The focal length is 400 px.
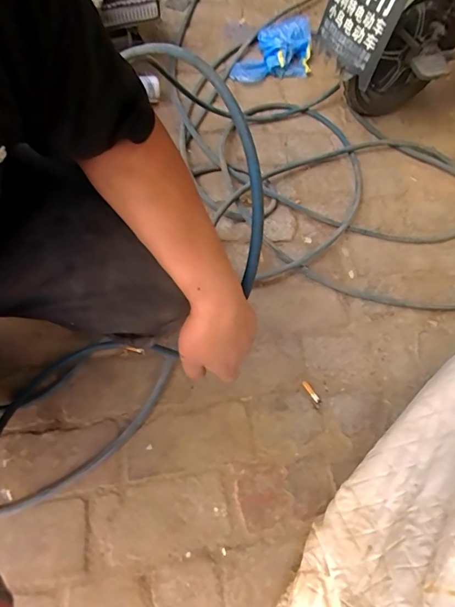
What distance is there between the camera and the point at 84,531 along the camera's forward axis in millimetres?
671

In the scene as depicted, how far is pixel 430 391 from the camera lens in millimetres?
640

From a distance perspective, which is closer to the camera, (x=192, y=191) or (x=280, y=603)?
(x=192, y=191)

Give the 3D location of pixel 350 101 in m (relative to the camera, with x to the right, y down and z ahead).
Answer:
(0.375, -0.612, 1.221)

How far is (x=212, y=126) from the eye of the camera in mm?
1103

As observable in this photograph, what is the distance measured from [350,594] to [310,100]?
3.994 feet

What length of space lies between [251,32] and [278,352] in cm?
106.5

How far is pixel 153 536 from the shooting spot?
68.1 centimetres

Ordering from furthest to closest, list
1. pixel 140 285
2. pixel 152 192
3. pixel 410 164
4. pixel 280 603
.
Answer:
pixel 410 164 → pixel 280 603 → pixel 140 285 → pixel 152 192

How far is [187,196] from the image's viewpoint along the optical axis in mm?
436

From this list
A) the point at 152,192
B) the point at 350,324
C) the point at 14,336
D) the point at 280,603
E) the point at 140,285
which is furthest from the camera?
the point at 350,324

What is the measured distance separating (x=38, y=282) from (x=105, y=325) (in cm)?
9.4

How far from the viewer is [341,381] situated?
2.768ft

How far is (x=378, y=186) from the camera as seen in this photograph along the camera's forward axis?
1113 mm

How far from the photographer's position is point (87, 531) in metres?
0.672

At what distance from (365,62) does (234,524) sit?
1050 millimetres

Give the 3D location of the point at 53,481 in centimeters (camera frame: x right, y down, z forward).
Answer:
(-30.1, 30.9, 69.6)

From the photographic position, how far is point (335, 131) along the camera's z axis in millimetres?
1187

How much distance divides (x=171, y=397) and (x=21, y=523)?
0.311 meters

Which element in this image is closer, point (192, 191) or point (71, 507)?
point (192, 191)

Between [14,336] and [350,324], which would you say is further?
[350,324]

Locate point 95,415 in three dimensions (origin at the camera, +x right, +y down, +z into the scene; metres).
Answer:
(-0.247, 0.209, 0.752)

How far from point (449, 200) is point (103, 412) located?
1042mm
